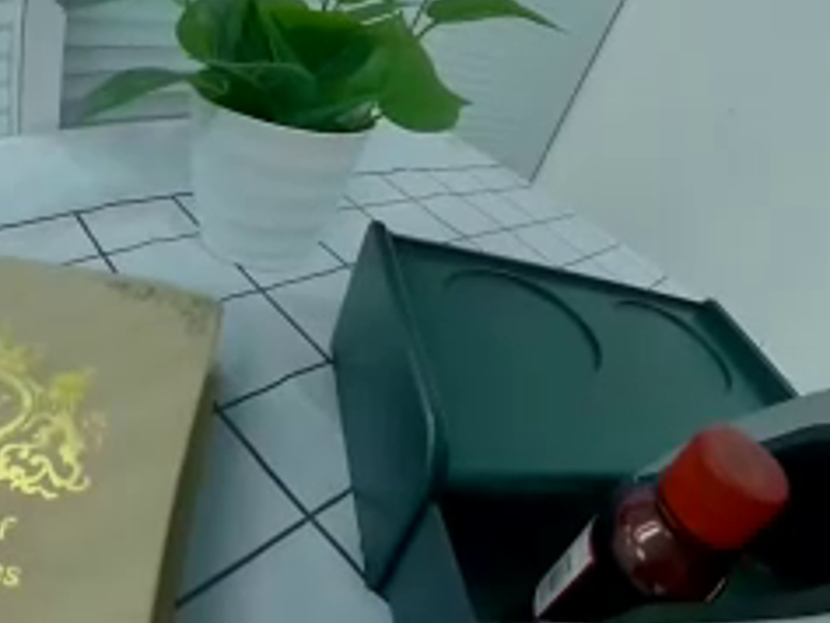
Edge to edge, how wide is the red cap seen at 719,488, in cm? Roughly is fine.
Something like 3 centimetres.

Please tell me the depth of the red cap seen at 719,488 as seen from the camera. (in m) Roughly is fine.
It's about 0.13 metres away.

